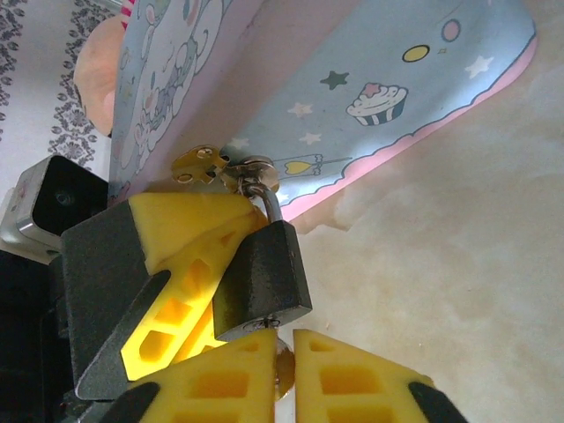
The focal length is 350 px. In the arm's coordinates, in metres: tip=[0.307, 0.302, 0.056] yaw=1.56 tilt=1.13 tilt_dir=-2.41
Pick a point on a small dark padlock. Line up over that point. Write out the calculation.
Small dark padlock: pixel (260, 277)
Spot straight below the gripper: (391, 338)
Error right in the image ≈ -0.005 m
Error up in the image ≈ 0.019 m
Image right, in the arm's axes = (cos(yaw), sin(yaw)) = (cos(1.56), sin(1.56)) = (0.011, 1.000)
Image up, in the arm's axes = (-sin(yaw), cos(yaw)) = (-1.000, 0.011)
Move = error right · image right + error up · image up = -0.005 · (0.011, 1.000) + 0.019 · (-1.000, 0.011) = (-0.019, -0.005) m
Goal = tip + move = (0.307, 0.302) + (-0.019, -0.005) = (0.288, 0.297) m
Distance to move = √((-0.019)² + (-0.005)²) = 0.01965 m
Lined up before moving (within 0.02 m)? 0.01965 < 0.02, so yes
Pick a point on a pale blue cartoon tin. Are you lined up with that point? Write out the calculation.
Pale blue cartoon tin: pixel (370, 79)
Spot straight below the gripper: (391, 338)
Error right in the image ≈ 0.030 m (measured in the arm's xy plane; from this camera angle, the point appears left of the landing spot)
Error up in the image ≈ 0.068 m
Image right, in the arm's axes = (cos(yaw), sin(yaw)) = (cos(1.56), sin(1.56)) = (0.011, 1.000)
Image up, in the arm's axes = (-sin(yaw), cos(yaw)) = (-1.000, 0.011)
Move = error right · image right + error up · image up = 0.030 · (0.011, 1.000) + 0.068 · (-1.000, 0.011) = (-0.068, 0.031) m
Goal = tip + move = (0.307, 0.302) + (-0.068, 0.031) = (0.239, 0.333) m
Distance to move = √((-0.068)² + 0.031²) = 0.075 m
Lined up (within 0.02 m)? 0.075 ≥ 0.02, so no
